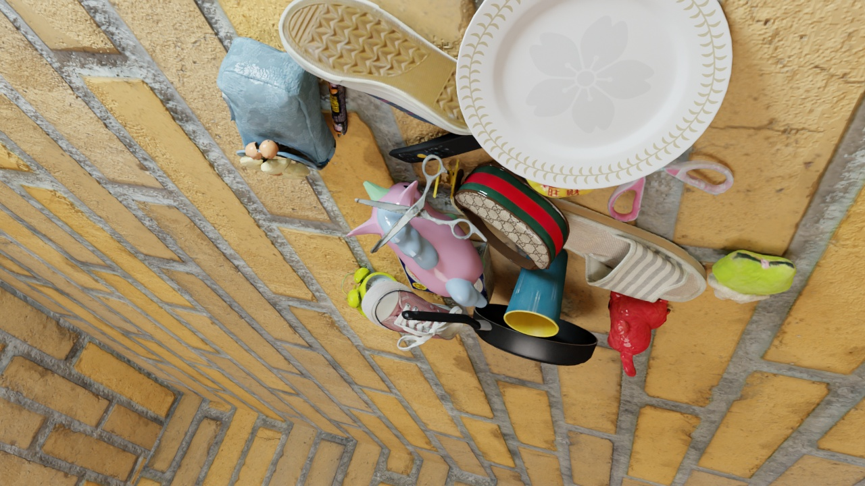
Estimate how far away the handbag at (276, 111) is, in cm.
74.5
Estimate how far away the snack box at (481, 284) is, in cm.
101.8
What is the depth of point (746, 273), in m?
0.77
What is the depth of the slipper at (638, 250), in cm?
83.3
